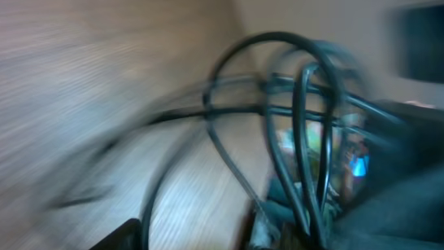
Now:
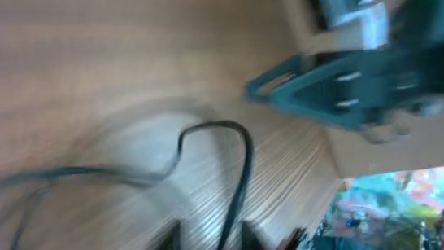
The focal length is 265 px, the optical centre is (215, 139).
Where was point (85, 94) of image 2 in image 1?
out of view
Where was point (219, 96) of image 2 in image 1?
[150, 56]
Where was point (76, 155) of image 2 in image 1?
out of view
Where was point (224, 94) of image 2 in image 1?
[155, 52]
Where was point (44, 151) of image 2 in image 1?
out of view
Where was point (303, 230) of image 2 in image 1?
[253, 197]
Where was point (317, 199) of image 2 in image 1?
[259, 158]
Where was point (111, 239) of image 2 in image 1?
out of view
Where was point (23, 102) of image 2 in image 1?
out of view
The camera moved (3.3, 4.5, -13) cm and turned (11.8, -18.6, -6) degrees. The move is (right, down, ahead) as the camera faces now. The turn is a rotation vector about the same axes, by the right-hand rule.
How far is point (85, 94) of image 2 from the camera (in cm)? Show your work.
Match in image 1: out of view, so can't triangulate
Depth by eye: about 31.8 cm
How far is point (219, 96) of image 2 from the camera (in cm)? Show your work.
Match in image 1: (150, 56)
Lens distortion: small
With the camera's turn undone = (150, 56) rotated by (-11.8, 18.6, 6) degrees = (244, 113)
Parallax in x = 244 - 219 = 25 px
Pixels from centre = 244 - 215 = 29 px
Depth = (focal length * move right - pixels from centre * move ahead) / parallax = (265 * 3.3 - 29 * (-13)) / 25 = (874.5 - (-377)) / 25 = 1251.5 / 25 = 50.1 cm
